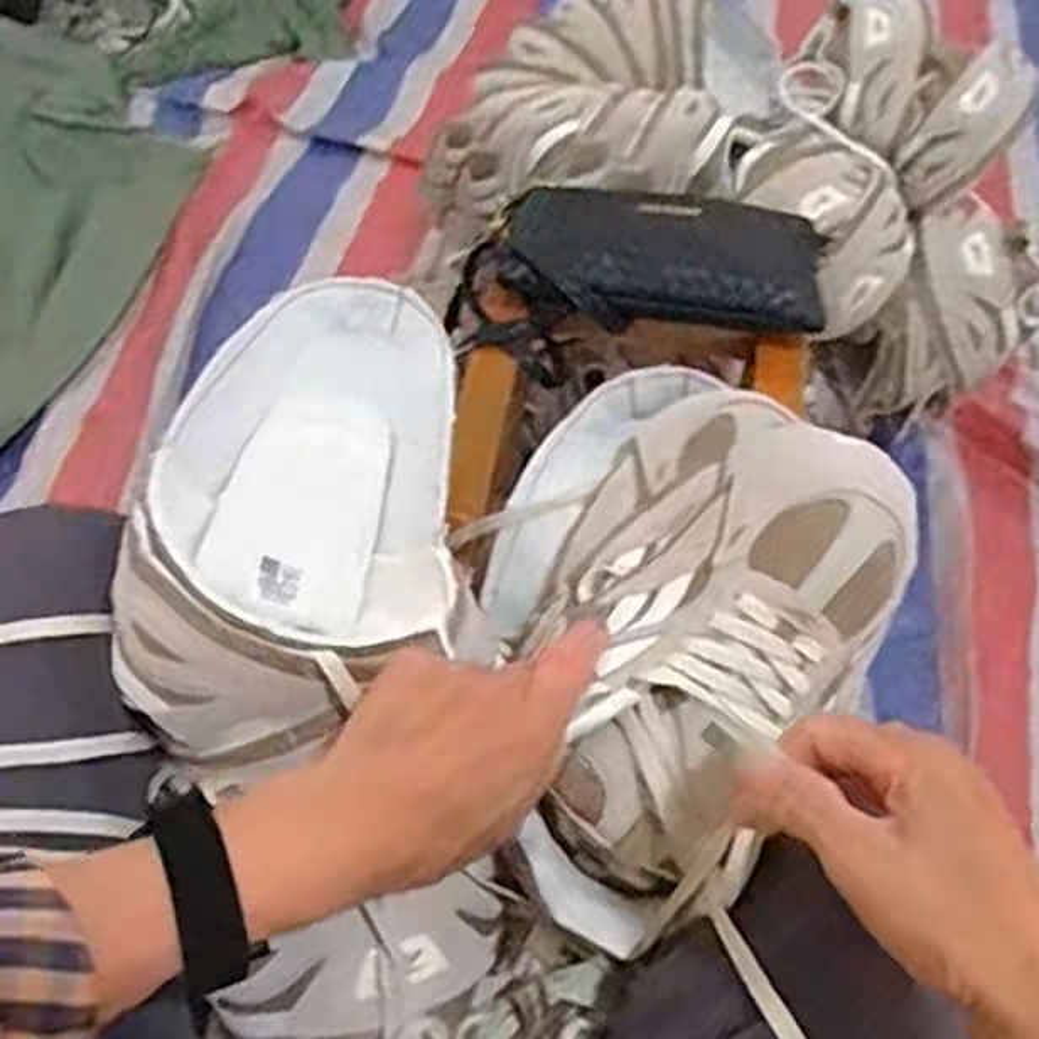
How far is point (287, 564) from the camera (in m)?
0.46
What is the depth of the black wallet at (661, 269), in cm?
70.4
